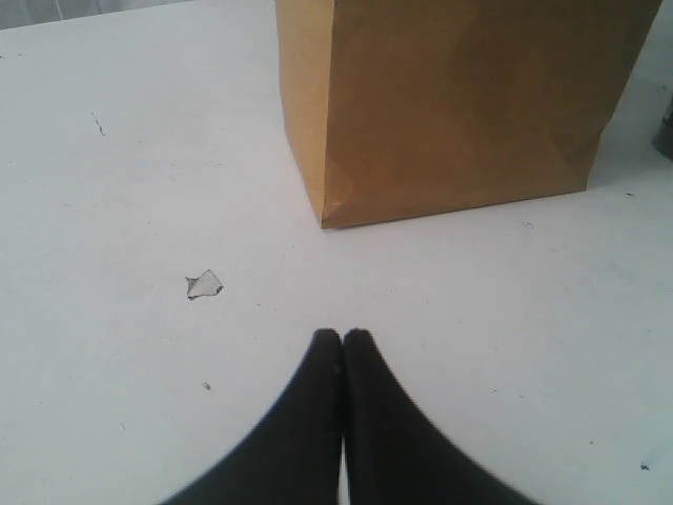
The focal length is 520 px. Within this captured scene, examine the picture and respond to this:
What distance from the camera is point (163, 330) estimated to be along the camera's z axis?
281mm

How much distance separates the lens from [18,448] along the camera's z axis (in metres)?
0.230

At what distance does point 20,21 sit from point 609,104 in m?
0.641

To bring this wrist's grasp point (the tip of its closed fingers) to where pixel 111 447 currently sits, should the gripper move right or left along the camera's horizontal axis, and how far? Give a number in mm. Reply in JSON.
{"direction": "left", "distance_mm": 100}

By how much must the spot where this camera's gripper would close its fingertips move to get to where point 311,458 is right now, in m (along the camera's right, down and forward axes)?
(-0.005, -0.002, -0.051)

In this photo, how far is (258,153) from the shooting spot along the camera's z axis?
0.413 metres

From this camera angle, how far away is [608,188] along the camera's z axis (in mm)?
390

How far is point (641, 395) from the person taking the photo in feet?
0.843

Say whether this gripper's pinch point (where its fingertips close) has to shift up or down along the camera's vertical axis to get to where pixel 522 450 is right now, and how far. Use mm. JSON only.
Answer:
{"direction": "down", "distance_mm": 67}

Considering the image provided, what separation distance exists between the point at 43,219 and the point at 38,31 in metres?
0.346

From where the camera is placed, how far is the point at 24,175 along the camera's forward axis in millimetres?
381

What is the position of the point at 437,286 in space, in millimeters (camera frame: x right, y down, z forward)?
(62, 34, 309)

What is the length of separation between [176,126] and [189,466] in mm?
292

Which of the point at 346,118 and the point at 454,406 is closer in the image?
the point at 454,406

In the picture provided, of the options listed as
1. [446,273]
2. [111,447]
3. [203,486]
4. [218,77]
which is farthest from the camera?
[218,77]

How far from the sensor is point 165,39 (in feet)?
1.872

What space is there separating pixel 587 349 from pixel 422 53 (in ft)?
0.589

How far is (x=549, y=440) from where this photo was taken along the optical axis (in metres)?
0.238

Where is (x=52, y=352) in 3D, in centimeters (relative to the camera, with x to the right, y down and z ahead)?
(-14.5, 6.4, 26.8)

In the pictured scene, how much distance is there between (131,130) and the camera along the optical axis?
43.0 cm

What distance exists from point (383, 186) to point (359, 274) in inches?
2.29

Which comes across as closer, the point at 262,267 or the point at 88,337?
the point at 88,337

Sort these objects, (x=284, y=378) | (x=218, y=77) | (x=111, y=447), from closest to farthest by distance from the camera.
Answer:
1. (x=111, y=447)
2. (x=284, y=378)
3. (x=218, y=77)

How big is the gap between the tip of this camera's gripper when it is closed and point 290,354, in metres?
0.157

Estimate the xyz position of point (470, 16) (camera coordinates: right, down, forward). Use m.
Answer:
(0.069, -0.108, 0.265)

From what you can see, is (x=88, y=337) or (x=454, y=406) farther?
(x=88, y=337)

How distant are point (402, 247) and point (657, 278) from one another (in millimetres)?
155
